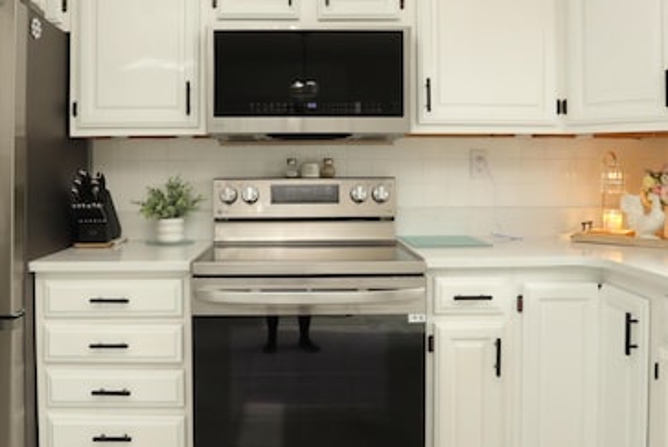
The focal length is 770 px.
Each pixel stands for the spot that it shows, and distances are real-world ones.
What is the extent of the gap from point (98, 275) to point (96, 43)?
94 centimetres

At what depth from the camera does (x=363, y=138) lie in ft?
10.6

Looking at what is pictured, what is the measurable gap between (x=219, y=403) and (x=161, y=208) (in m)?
0.90

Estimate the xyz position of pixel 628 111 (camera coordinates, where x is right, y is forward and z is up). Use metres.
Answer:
(1.07, 2.83, 0.41)

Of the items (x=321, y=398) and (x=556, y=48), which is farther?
(x=556, y=48)

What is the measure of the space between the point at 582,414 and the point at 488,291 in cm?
55

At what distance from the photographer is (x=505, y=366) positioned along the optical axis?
264 centimetres

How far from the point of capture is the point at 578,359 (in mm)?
2656

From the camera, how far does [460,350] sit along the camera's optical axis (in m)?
2.62

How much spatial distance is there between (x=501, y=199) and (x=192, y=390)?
62.8 inches

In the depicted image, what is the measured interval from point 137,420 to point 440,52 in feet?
5.79

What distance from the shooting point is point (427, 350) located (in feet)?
8.54

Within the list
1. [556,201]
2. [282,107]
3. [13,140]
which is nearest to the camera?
[13,140]

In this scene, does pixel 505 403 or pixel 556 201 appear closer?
pixel 505 403

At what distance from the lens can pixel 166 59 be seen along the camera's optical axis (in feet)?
9.66

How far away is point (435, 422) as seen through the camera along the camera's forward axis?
2.62 meters

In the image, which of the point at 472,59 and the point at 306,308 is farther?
the point at 472,59

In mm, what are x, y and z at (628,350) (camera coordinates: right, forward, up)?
(931, 2433, -403)

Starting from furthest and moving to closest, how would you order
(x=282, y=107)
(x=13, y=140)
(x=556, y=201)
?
(x=556, y=201)
(x=282, y=107)
(x=13, y=140)

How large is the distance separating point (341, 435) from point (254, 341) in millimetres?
428

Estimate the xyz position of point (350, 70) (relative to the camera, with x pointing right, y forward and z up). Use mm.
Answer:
(61, 2870, 567)

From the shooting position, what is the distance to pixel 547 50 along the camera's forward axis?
3.01m

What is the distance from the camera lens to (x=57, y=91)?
283cm
